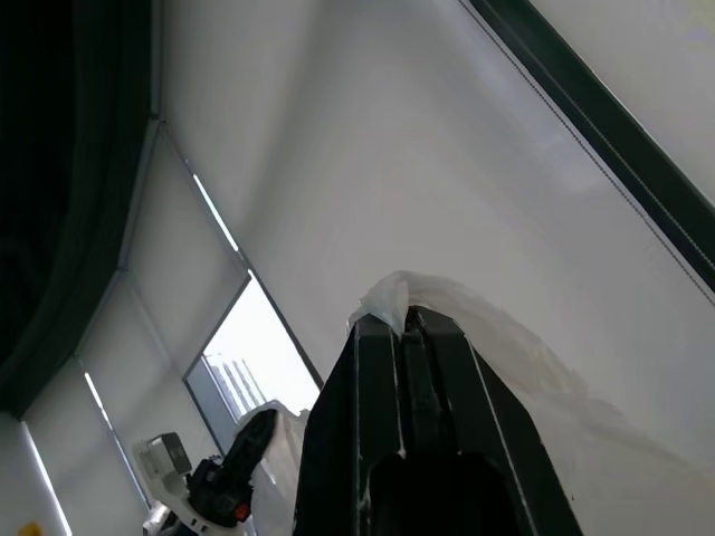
Who's closer to the camera, the surface at (440, 88) or the surface at (377, 410)?

The surface at (377, 410).

Depth order question: does the surface at (656, 228) come after the surface at (341, 370) going away from the camera? True or false?

True.

The surface at (313, 465) is it farther from camera than the surface at (654, 184)? True or false?

False.

Range to the surface at (674, 266)?

About 0.604 m.

distance the surface at (341, 370) and the surface at (440, 88)

About 0.813 m.

